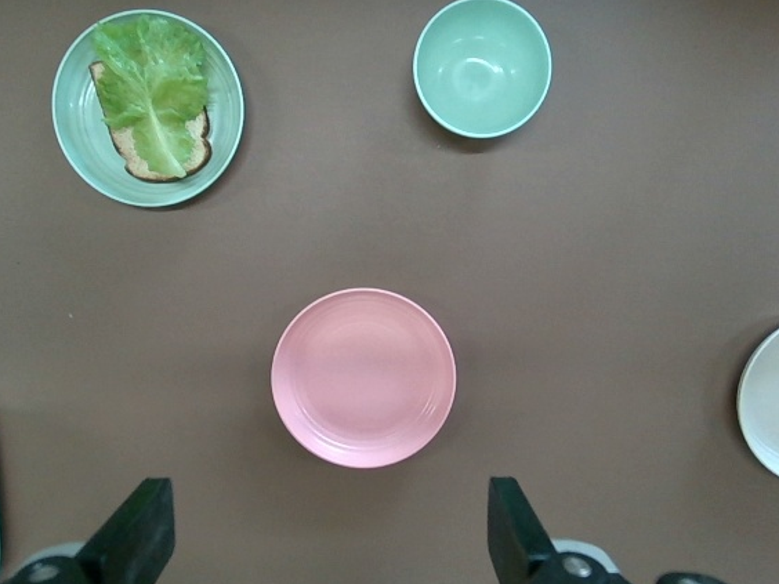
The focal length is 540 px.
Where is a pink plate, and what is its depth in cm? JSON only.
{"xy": [363, 378], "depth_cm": 59.7}
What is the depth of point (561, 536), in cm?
61.4
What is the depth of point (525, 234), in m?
0.58
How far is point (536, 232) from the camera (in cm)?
58.3
